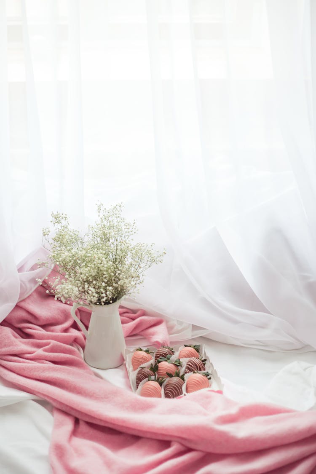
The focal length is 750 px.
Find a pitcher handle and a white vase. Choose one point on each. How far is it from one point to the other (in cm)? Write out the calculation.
Pitcher handle: at (77, 319), depth ≈ 207.6 cm
White vase: at (103, 336), depth ≈ 205.3 cm
Gap in the image plane ≈ 8.4 cm
Depth gap = 207.6 - 205.3 = 2.3 cm
Straight-line distance = √(gap in the image plane² + depth gap²) = √(8.4² + 2.3²) = 8.7 cm
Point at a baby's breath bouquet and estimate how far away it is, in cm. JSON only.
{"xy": [96, 258], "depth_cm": 195.9}
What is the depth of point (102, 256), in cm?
196.2
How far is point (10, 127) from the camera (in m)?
2.23
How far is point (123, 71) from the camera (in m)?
2.29
